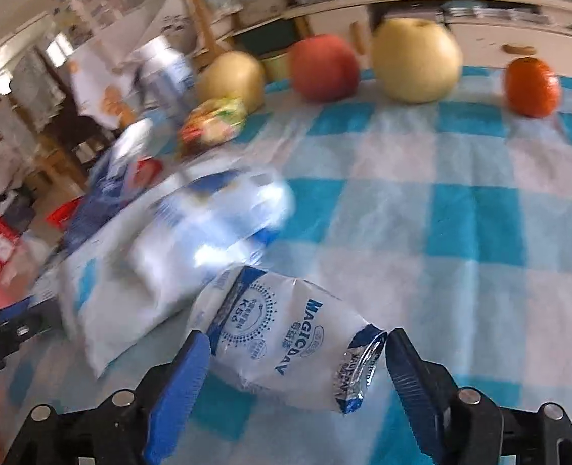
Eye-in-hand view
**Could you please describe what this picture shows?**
A white-and-blue packet sits between dark gripper fingers over a blue-and-white checked cloth, with more wrappers on the left and round, fruit-like items at the back.

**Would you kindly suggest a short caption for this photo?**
Gripper at a cluttered checked tablecloth

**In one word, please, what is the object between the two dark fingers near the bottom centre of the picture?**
Packet

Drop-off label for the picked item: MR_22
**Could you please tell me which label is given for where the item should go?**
The item should go to MR_22.

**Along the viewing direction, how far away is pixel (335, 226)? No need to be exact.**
About 7 in.

